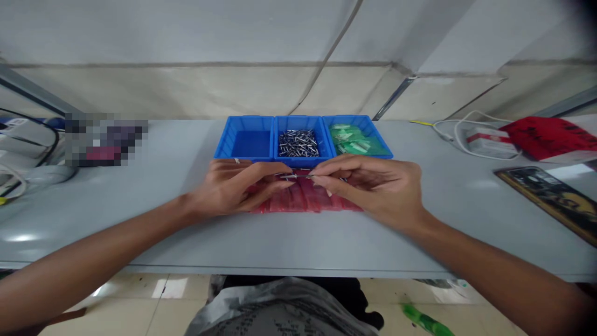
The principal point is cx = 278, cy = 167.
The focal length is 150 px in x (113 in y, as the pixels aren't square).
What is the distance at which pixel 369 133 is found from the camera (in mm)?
294

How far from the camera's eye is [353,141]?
0.872ft

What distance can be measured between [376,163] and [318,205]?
0.120 metres

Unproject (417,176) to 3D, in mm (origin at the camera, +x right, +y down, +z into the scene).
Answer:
(126, 11, 133)

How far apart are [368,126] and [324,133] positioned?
10.4cm

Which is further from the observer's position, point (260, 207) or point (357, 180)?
point (260, 207)

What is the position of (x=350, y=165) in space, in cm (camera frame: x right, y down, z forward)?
(6.9, -0.2, 14.2)

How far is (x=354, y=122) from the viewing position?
0.322 meters

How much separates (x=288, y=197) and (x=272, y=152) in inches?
4.02

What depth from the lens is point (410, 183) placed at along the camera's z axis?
13.2cm

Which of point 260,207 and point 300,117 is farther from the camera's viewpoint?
point 300,117

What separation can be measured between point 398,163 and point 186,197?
24.2 cm

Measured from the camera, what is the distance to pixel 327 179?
152 mm

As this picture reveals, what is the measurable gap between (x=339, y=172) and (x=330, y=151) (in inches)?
3.16

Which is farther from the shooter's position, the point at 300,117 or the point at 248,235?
the point at 300,117

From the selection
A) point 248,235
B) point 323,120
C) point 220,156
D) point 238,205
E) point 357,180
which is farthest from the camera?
point 323,120

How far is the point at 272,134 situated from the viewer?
10.90 inches

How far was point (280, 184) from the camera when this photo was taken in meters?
0.158

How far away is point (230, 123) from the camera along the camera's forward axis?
30.3cm

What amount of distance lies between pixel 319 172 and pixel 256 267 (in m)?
0.198

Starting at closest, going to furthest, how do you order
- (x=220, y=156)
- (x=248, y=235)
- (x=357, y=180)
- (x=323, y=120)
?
(x=357, y=180) → (x=248, y=235) → (x=220, y=156) → (x=323, y=120)

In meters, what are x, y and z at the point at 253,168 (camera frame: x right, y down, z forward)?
(-0.023, 0.002, 0.130)

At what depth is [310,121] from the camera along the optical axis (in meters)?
0.321
